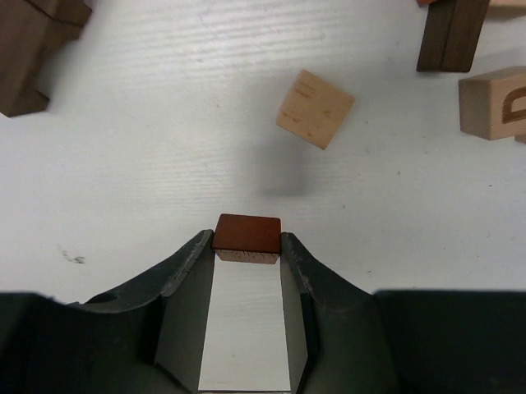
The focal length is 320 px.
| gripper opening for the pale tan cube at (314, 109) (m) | 0.030 |
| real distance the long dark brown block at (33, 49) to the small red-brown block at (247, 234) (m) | 0.138 |
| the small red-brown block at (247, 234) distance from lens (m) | 0.146 |
